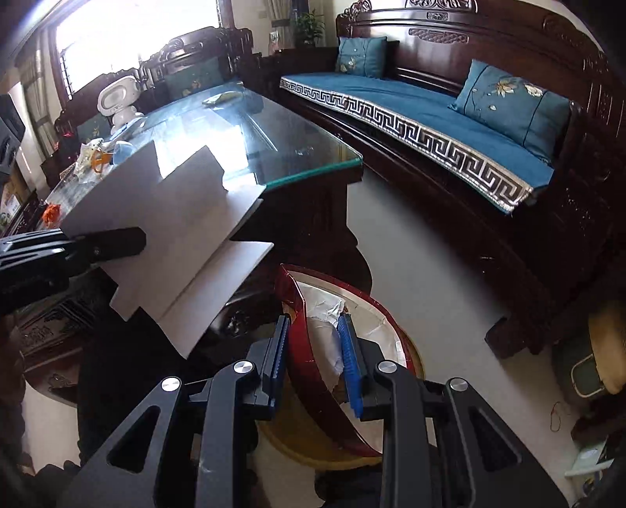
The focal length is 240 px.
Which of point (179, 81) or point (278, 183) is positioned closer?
point (278, 183)

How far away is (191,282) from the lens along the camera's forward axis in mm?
131

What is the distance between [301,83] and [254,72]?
1.980 feet

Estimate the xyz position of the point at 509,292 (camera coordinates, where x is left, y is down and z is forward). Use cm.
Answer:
(-50.7, 7.8, 45.5)

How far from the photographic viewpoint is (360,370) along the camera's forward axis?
7.4cm

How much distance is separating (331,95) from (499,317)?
111.7 centimetres

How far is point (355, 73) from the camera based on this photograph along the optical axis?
1226 mm

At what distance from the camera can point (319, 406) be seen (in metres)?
0.086

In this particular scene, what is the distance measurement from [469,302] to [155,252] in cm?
83.0

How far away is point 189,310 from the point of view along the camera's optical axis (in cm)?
12.0

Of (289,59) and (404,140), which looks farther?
(289,59)

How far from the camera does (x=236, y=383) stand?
2.64 inches

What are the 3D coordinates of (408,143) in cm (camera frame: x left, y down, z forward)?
(-29.6, -36.3, 62.6)

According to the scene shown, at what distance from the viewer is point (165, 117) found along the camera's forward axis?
681mm

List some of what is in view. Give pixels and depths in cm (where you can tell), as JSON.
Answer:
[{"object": "orange crumpled scrap", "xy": [51, 213]}, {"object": "crumpled white paper", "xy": [326, 313], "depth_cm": 11.7}, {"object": "red paper bag", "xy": [313, 352], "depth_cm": 10.0}]

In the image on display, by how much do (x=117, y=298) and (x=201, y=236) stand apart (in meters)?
0.072

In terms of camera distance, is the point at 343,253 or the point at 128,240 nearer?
the point at 128,240

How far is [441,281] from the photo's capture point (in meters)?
0.727
